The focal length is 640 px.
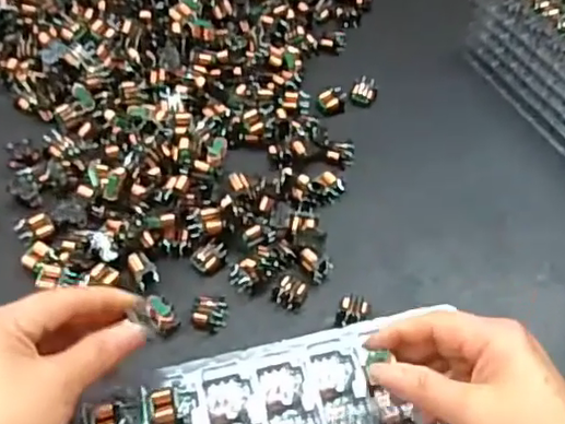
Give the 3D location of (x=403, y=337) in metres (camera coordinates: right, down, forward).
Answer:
(0.064, 0.065, 0.332)

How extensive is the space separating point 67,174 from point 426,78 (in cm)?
31.0

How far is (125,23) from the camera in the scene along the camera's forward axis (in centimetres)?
53.0

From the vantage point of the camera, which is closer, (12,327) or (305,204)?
(12,327)

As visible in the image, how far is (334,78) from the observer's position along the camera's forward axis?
1.876 ft

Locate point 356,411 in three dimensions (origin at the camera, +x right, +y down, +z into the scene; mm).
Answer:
(44, 118, 377)

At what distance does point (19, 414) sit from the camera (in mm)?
272

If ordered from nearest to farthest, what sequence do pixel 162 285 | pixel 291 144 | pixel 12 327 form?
pixel 12 327
pixel 162 285
pixel 291 144

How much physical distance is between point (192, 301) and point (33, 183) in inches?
5.69

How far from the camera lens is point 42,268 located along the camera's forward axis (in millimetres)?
428

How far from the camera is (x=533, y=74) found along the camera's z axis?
54.4cm

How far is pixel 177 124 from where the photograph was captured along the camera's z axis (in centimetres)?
48.8

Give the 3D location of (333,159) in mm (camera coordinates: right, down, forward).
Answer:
(41, -42, 506)

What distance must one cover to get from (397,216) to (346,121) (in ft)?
0.34

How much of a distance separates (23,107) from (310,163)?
0.23 m

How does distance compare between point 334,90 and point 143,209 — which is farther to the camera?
point 334,90

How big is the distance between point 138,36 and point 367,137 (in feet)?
0.67

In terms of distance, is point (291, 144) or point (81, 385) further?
point (291, 144)

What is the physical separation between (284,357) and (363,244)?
11.5 cm

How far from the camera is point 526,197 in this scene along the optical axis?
505 mm

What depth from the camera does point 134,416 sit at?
0.36 m

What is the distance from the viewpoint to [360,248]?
466mm

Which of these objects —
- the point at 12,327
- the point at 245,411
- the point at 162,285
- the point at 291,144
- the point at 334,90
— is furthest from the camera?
the point at 334,90
